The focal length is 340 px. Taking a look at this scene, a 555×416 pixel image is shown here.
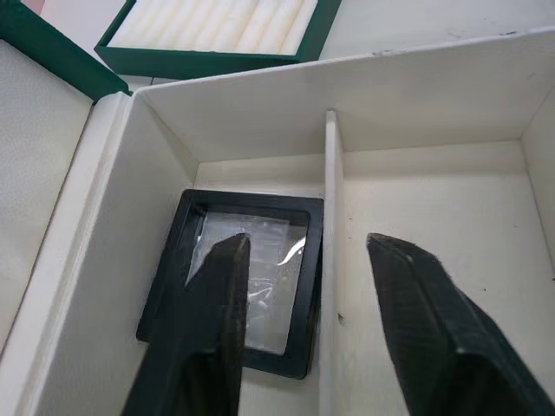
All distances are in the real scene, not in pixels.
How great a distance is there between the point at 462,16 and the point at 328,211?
15.4cm

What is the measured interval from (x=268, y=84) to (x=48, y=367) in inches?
4.71

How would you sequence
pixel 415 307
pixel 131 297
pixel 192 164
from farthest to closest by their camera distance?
pixel 192 164 → pixel 131 297 → pixel 415 307

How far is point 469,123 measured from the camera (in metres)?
0.138

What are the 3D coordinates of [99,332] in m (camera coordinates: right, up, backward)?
(-0.062, -0.044, -0.120)

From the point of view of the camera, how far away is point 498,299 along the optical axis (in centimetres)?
12.6

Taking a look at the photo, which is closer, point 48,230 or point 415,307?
point 415,307

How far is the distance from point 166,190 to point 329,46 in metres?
0.134

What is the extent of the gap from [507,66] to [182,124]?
127mm

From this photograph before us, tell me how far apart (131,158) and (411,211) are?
0.389 ft

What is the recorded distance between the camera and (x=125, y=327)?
0.130 m

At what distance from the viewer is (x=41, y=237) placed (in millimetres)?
126

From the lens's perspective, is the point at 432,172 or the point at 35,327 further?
the point at 432,172

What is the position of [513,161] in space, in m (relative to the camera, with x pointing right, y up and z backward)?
(0.102, 0.019, -0.145)

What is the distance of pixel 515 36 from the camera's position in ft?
0.342

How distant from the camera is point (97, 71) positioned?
0.140 metres

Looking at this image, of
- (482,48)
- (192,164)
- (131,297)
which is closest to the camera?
(482,48)

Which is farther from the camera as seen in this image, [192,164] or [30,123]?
[192,164]

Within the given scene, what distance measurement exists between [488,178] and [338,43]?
0.394 feet

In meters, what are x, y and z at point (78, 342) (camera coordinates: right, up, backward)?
(-0.065, -0.045, -0.113)

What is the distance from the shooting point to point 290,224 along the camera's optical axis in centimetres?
15.0

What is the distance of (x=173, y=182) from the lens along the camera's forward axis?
160mm

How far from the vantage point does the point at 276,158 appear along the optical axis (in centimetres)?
16.8
